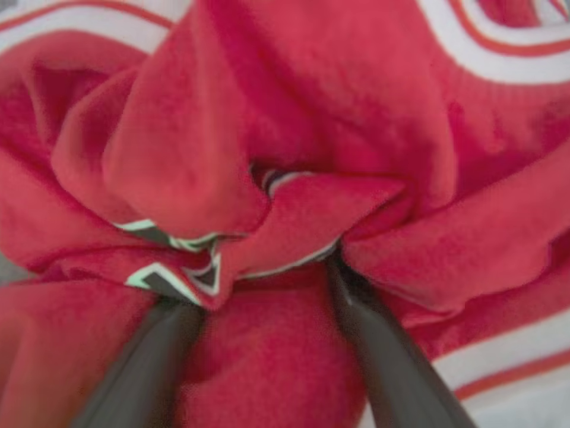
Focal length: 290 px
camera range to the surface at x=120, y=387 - 5.7 centimeters
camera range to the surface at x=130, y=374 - 6.0 centimeters
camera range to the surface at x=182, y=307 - 7.9 centimeters
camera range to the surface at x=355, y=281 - 8.7 centimeters
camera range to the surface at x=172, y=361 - 7.0 centimeters
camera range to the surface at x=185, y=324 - 7.8 centimeters
